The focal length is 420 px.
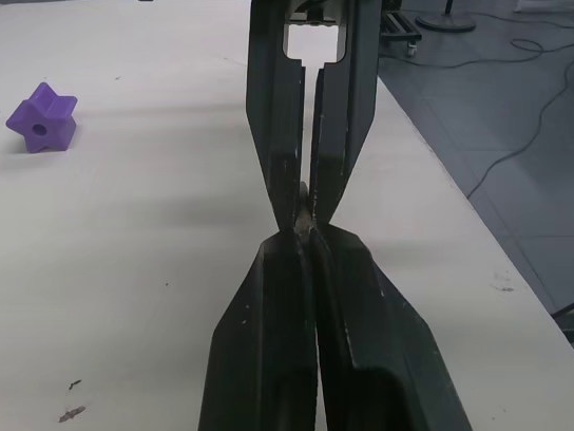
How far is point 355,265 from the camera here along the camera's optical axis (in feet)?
0.252

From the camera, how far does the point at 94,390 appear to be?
0.433 feet

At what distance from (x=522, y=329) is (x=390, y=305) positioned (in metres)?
0.108

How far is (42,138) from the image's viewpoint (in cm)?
23.3

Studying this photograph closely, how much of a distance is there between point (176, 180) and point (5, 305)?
96 millimetres

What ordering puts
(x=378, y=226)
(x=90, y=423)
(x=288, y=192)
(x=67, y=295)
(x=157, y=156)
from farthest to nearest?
(x=157, y=156), (x=378, y=226), (x=67, y=295), (x=90, y=423), (x=288, y=192)

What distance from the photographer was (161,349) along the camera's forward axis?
0.471 ft

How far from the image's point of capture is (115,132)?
25.5 centimetres

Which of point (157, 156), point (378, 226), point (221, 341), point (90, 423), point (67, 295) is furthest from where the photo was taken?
point (157, 156)

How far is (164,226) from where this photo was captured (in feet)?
0.625

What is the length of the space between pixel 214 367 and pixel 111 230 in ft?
0.468

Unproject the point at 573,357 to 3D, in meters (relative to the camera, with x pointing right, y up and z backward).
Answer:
(0.096, -0.047, -0.145)

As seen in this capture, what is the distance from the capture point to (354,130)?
4.22 inches

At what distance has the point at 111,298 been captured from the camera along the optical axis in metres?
0.159

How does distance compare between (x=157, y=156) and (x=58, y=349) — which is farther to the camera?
(x=157, y=156)

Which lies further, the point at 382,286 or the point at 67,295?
the point at 67,295

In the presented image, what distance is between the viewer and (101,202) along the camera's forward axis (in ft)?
0.668

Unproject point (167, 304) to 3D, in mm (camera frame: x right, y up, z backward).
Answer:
(-46, -34, -157)

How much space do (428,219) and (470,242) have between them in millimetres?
21

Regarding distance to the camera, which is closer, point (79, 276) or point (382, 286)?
point (382, 286)

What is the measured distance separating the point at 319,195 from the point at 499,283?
0.103 meters

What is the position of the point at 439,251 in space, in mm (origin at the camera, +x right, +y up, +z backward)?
(65, -15, -181)

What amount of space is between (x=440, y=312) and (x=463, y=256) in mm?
33
